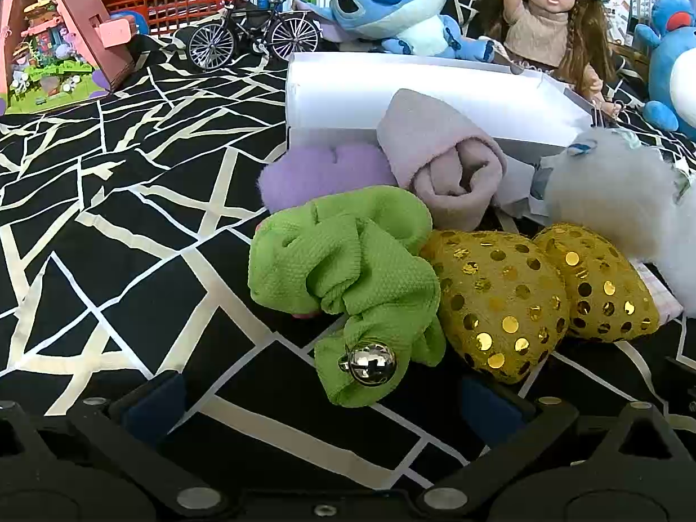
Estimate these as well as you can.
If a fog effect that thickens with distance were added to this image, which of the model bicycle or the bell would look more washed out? the model bicycle
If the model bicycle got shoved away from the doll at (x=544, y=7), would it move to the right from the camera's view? no
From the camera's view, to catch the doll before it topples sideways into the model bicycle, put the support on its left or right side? left
